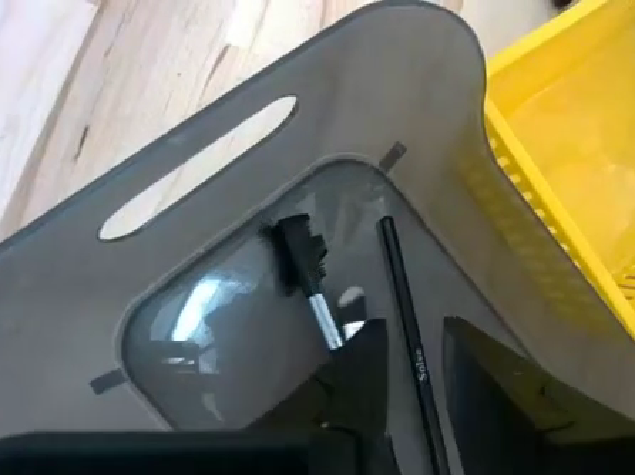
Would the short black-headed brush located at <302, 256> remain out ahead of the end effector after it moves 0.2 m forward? nope
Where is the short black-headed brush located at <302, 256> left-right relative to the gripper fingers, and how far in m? 0.04 m to the left
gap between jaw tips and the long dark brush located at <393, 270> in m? 0.08 m
